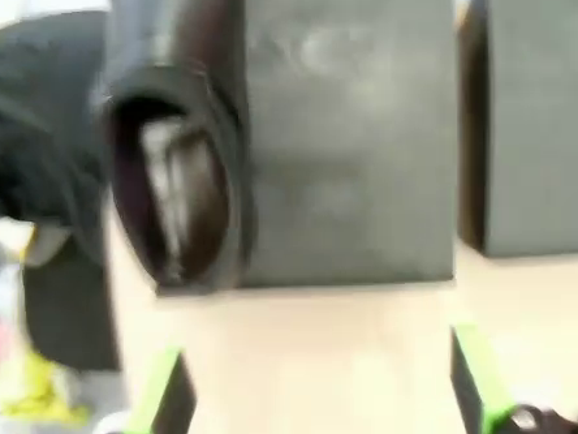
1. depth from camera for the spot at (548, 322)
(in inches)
14.2
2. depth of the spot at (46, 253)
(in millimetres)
942
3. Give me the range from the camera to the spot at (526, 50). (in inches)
11.0
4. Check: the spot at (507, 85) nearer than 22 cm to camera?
no
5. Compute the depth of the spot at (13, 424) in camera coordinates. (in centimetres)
131.3
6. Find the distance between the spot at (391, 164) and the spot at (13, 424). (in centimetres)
160.5
